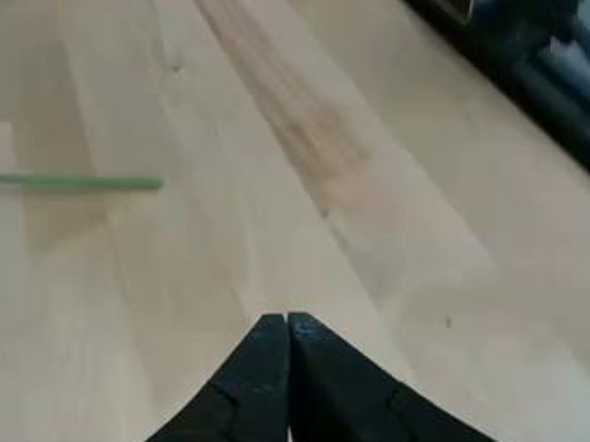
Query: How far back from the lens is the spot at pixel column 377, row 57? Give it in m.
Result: 0.294 meters
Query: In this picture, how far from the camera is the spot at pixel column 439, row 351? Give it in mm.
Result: 203 millimeters
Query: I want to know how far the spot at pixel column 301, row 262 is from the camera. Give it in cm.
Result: 23.6 centimeters
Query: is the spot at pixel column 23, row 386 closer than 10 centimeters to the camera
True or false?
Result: false
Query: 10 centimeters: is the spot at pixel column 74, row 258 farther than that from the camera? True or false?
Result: true
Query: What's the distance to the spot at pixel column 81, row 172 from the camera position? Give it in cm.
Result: 29.9 centimeters
